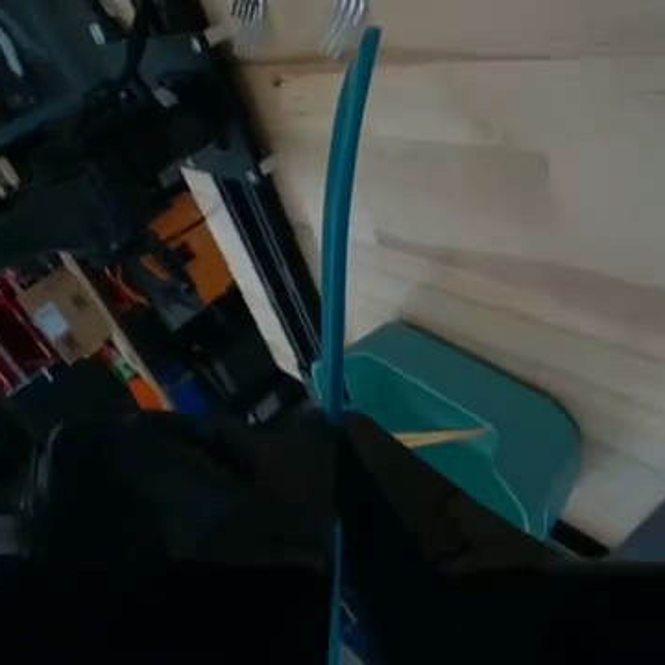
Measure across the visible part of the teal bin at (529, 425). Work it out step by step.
Physical span ≈ 18.3 cm
Edges: (355, 343), (570, 487)
Apparent span = √((570 − 355)² + (487 − 343)²) = 259 px
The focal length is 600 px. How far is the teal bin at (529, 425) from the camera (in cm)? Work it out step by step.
Distance from the camera = focal length × physical span / apparent span = 600 × 18.3 / 259 = 42.4 cm
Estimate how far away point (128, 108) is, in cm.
45.4
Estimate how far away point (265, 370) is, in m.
3.053
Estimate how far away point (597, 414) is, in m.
0.382
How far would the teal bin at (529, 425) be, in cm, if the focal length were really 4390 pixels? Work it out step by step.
Distance from the camera = focal length × physical span / apparent span = 4390 × 18.3 / 259 = 310.2 cm
